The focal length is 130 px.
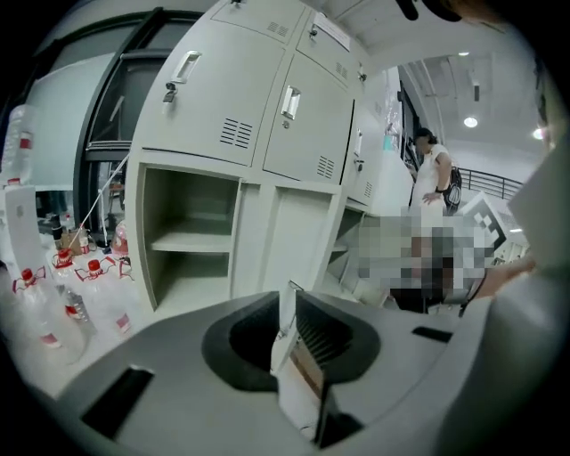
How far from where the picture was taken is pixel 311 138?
1.194ft

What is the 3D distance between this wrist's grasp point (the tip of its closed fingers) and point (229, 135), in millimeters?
340

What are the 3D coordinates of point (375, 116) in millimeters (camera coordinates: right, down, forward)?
(439, -550, 469)

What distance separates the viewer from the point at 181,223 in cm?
48.8

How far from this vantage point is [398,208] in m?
0.72

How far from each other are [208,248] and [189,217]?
0.33 meters

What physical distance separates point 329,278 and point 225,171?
75.6cm

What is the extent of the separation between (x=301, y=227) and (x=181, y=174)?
64.7 cm

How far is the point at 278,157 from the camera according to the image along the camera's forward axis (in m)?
0.34

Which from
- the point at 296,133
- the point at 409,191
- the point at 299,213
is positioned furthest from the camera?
the point at 409,191

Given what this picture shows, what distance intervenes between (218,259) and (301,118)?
2.361 ft

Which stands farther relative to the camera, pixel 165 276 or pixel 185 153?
pixel 165 276

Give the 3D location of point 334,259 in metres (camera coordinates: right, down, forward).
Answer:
(0.303, 0.197, 0.796)

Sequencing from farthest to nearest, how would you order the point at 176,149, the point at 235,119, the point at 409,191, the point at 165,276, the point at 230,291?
the point at 409,191 > the point at 165,276 > the point at 230,291 > the point at 235,119 > the point at 176,149

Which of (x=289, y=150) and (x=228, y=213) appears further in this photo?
(x=228, y=213)

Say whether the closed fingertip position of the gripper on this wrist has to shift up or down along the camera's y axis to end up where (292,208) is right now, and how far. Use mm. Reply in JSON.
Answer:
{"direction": "up", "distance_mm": 83}

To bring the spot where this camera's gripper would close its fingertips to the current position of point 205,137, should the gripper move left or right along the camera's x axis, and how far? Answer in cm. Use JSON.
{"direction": "left", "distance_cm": 18.7}

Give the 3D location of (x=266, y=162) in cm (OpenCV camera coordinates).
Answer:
(-5.0, -17.1, 32.8)

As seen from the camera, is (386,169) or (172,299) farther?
(386,169)

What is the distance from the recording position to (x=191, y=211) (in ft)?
1.89

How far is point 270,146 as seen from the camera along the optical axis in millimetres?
318

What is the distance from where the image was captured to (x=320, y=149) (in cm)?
39.0

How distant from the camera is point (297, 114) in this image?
0.32m

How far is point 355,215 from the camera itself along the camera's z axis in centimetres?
69.4

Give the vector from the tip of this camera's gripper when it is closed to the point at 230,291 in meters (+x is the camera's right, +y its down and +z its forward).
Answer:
(-0.184, 0.149, 0.275)

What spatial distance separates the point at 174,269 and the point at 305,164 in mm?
687

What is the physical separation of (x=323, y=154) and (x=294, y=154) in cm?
11.5
